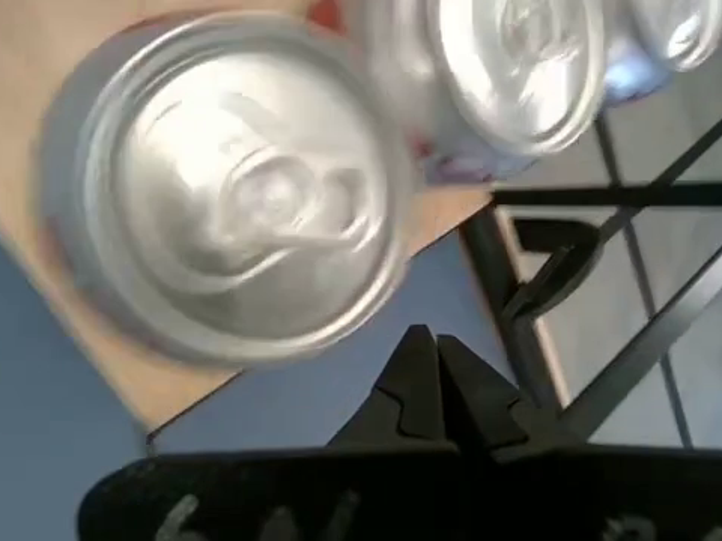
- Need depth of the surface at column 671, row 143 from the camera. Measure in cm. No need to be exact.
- The camera is 177 cm from the surface at column 671, row 143.
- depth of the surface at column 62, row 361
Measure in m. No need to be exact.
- That's 0.21 m.
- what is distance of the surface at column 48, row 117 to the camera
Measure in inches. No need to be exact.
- 6 in, roughly.
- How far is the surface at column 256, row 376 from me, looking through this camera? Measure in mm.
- Roughly 250 mm from the viewpoint.
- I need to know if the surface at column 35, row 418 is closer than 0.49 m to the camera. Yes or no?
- yes
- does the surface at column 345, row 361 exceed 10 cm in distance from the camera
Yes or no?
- yes
